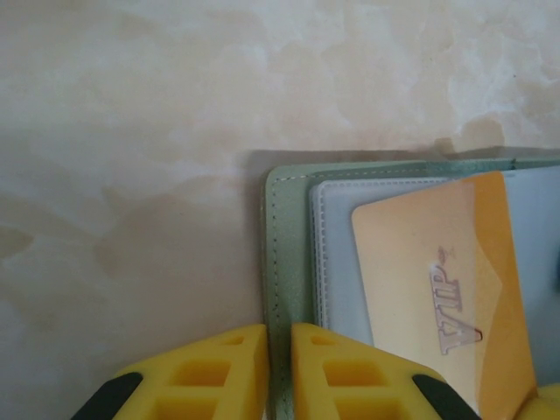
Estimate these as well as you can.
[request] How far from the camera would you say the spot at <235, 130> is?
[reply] It's 3.5 inches away.
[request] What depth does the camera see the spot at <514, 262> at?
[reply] It's roughly 4.2 inches from the lens.
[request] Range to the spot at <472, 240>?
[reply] Around 4.1 inches.
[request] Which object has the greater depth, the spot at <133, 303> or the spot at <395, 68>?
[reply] The spot at <395, 68>.
